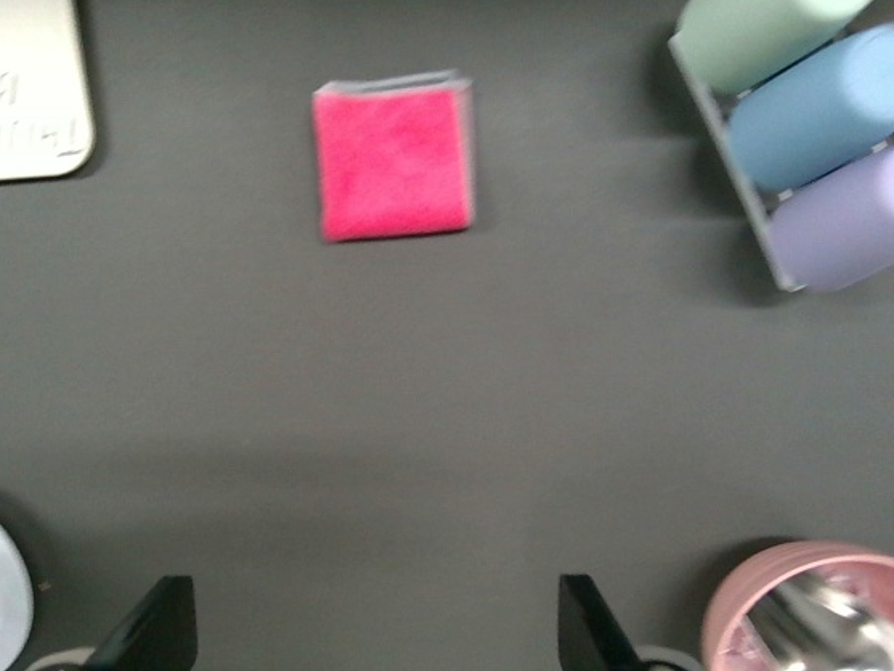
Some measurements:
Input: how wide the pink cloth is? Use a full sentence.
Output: The pink cloth is roughly 4.7 inches across.
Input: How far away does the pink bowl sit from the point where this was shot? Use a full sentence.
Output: From where the picture was taken, the pink bowl is about 19.4 inches away.
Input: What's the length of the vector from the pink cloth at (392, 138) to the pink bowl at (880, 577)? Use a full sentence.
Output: As the crow flies, the pink cloth at (392, 138) to the pink bowl at (880, 577) is 20.6 inches.
